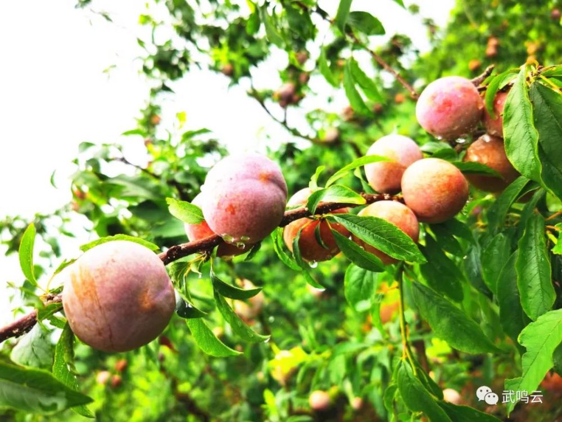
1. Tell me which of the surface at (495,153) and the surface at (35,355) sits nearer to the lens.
The surface at (35,355).
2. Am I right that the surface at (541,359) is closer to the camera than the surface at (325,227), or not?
Yes.
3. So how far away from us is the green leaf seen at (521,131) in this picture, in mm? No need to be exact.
347 mm.
